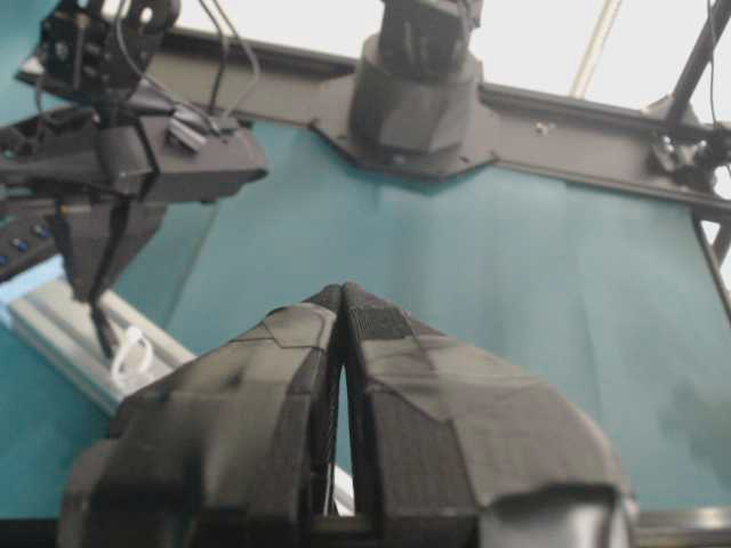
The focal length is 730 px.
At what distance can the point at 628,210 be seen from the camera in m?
0.73

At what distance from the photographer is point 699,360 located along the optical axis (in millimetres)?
590

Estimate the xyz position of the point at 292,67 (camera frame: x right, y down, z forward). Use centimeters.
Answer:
(-6.9, -23.7, 85.4)

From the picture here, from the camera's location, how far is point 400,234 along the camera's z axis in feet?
2.15

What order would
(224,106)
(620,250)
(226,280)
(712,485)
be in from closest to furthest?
(712,485) → (226,280) → (620,250) → (224,106)

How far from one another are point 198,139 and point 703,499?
40.5 cm

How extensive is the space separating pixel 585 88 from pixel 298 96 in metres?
0.72

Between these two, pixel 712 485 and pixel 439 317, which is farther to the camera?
pixel 439 317

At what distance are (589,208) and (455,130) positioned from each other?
6.11 inches

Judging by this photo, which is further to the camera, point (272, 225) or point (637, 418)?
point (272, 225)

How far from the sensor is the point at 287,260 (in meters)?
0.61

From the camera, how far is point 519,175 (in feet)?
2.47

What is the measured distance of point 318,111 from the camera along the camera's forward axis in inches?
29.84

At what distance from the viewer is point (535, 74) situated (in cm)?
131.6

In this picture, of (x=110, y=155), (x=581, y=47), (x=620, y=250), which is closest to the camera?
(x=110, y=155)

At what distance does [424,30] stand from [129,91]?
357 millimetres

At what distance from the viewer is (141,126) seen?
15.23 inches

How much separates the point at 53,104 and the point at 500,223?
461 millimetres

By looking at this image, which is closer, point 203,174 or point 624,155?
point 203,174

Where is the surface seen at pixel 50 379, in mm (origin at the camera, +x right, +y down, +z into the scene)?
(-203, 74, 491)

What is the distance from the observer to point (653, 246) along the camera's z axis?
0.69m

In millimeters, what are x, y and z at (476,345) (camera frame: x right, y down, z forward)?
(98, 59, 569)

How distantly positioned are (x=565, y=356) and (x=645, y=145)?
14.74 inches
